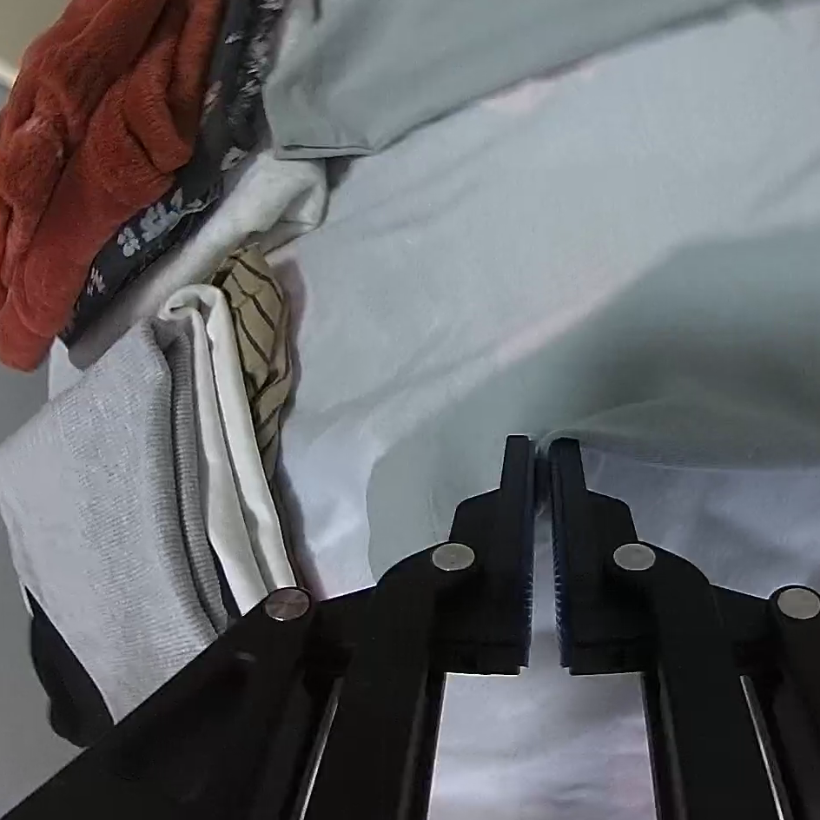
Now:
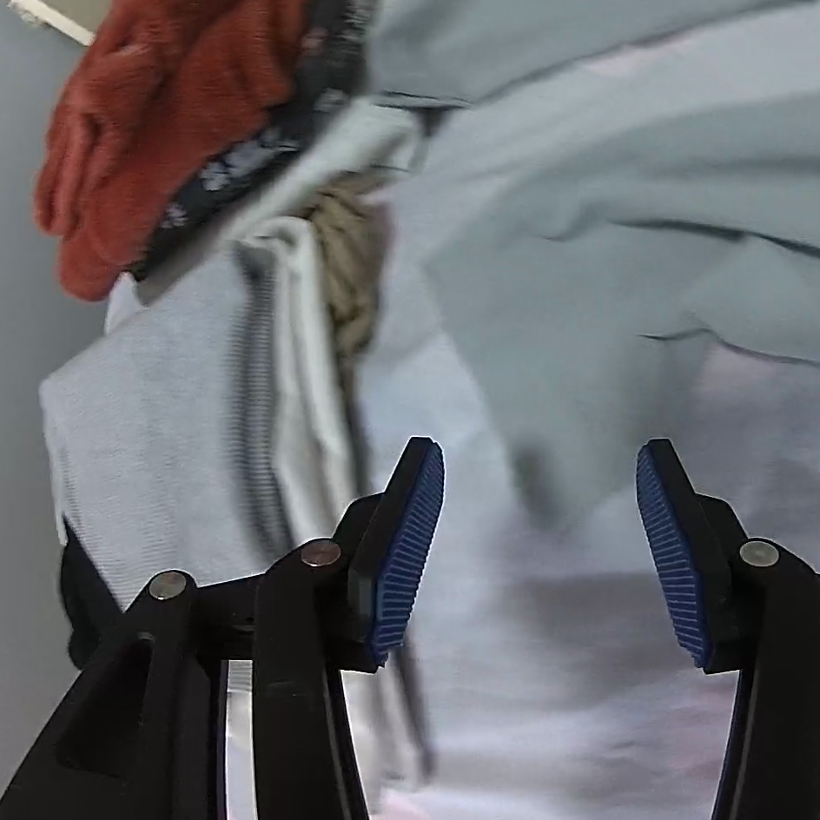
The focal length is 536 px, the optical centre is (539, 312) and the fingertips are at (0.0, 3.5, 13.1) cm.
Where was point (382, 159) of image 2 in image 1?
[288, 214]
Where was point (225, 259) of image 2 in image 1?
[140, 334]
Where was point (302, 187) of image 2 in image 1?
[212, 249]
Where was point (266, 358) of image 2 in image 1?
[188, 433]
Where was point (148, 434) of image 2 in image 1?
[91, 512]
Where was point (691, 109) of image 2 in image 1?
[595, 146]
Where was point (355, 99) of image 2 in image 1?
[257, 154]
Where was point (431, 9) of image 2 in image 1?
[328, 52]
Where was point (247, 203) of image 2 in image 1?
[162, 267]
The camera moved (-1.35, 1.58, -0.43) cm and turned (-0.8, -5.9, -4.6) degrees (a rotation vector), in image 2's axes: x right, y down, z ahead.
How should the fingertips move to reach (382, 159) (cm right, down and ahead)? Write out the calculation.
Match in image 1: (288, 214)
Lens distortion: large, but it mostly cancels out here
Corrected for the turn = (288, 214) rotated by (0.8, 5.9, 4.6) degrees = (360, 193)
Parallax in y = 193 − 159 = 34 px
Pixels from centre = 193 − 312 = -119 px
Depth = (focal length × move down − pixels from centre × move ahead) ÷ parallax = (536 × 1.58 − (-119) × (-0.43)) ÷ 34 = (846.88 − 51.17) ÷ 34 = 795.71 ÷ 34 = 23.4 cm
Right of the camera ≈ -7.3 cm
Down from the camera ≈ -7.1 cm
From the fingertips = (right, down, depth) − fingertips = (-7.3, -7.1, 23.4) − (0.0, 3.5, 13.1) = (-7.3, -10.6, 10.3) cm
Would closing now pinch that exact spot? no
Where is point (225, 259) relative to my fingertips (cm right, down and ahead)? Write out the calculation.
Match in image 1: (140, 334)
Lens distortion: too large to triangulate
Depth ≈ 19.6 cm
Right of the camera ≈ -13.2 cm
Down from the camera ≈ -2.2 cm
From the fingertips = (right, down, depth) − fingertips = (-13.2, -2.2, 19.6) − (0.0, 3.5, 13.1) = (-13.2, -5.7, 6.5) cm
Would closing now pinch that exact spot? no
